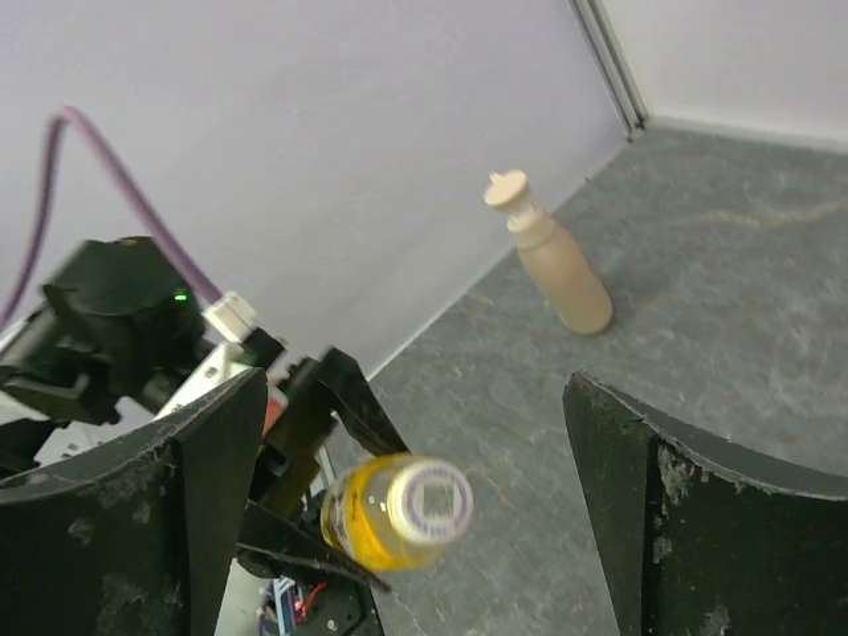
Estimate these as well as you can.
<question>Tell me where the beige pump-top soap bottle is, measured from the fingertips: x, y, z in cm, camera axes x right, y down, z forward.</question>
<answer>(14.2, -6.8, 40.1)</answer>
